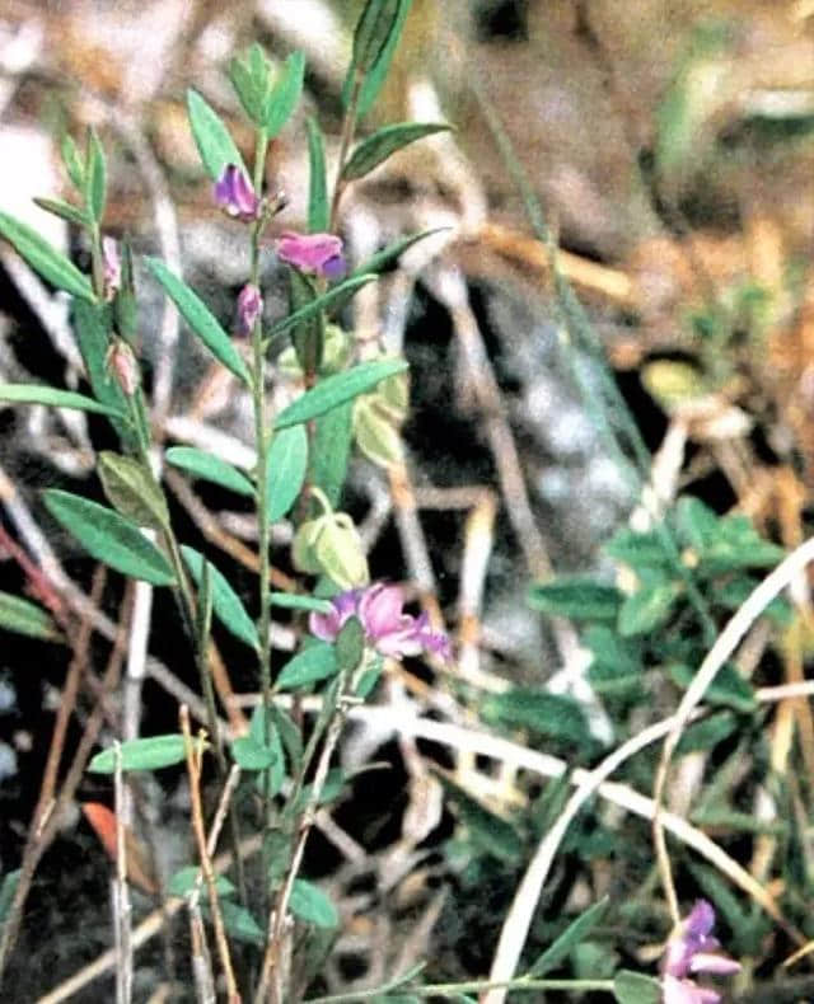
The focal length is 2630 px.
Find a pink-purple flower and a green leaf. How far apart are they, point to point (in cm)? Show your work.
Pink-purple flower: at (382, 623), depth ≈ 31.4 cm
Green leaf: at (98, 366), depth ≈ 31.0 cm
Difference in the image plane ≈ 4.5 cm
Depth difference = 31.4 − 31.0 = 0.4 cm
Total distance = √(difference in the image plane² + depth difference²) = √(4.5² + 0.4²) = 4.5 cm
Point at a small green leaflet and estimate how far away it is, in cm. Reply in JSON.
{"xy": [338, 390], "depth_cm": 31.5}
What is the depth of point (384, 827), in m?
0.401
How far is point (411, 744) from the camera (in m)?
0.408
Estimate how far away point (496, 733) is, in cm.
40.4
